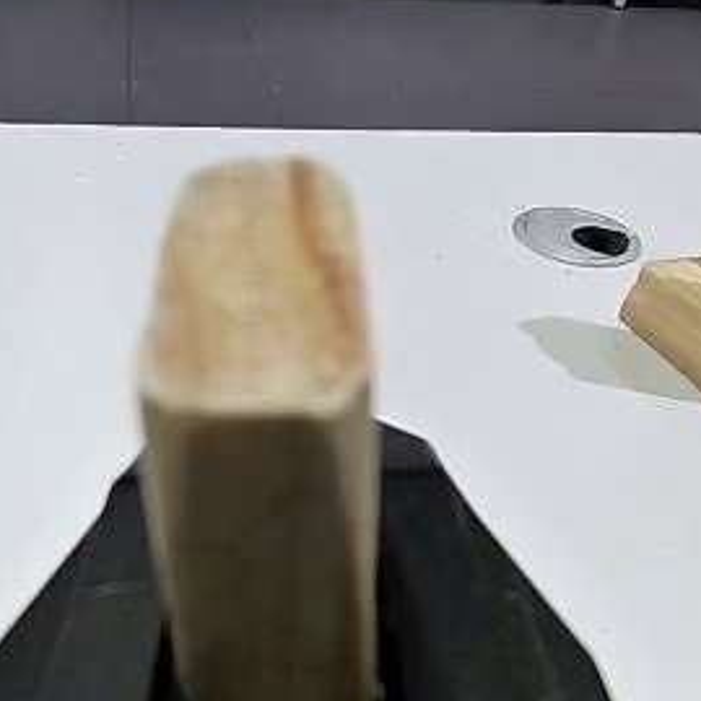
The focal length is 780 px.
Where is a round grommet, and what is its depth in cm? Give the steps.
Position in the image: (580, 237)
Opposite edges: (517, 237), (637, 237)
Size in pixels = 637 - 517 = 120 px
Actual size: about 5.8 cm
Depth = focal length * actual size / size in pixels = 780 * 5.8 / 120 = 37.7 cm
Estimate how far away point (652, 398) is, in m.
0.27
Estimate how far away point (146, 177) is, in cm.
37.2
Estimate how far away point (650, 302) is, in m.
0.30
